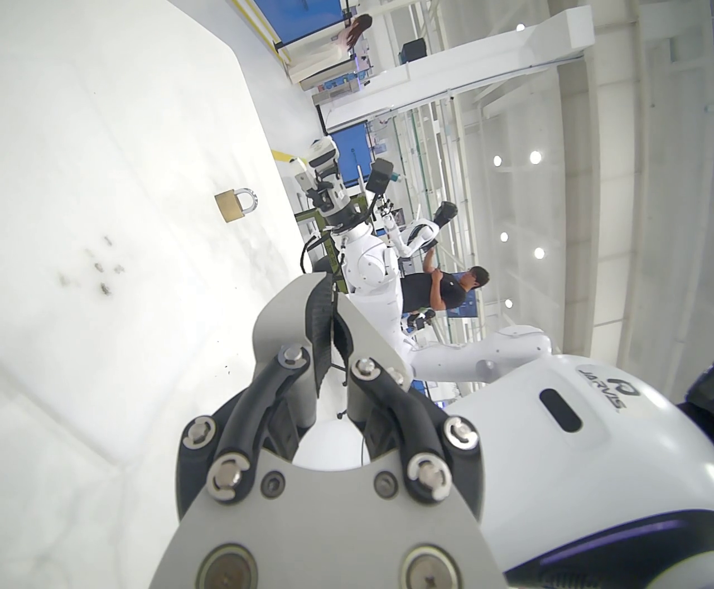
(1) Compare the spot at pixel column 441, row 173 with the spot at pixel column 574, row 252: which one is closer to the camera?
Solution: The spot at pixel column 574, row 252.
(2) Depth estimate for the spot at pixel column 602, row 510, please. Report lengths in centimeters.
Solution: About 23 cm.
(3) Pick the farther one: the spot at pixel column 559, row 257 or the spot at pixel column 266, row 44.
Solution: The spot at pixel column 559, row 257.
(4) Which is further off, the spot at pixel column 305, row 122 or the spot at pixel column 558, row 380?
Solution: The spot at pixel column 305, row 122.
(5) Length of the straight line joining the spot at pixel column 305, row 122 and the spot at pixel column 266, row 44 in centimeters?
Solution: About 122 cm.
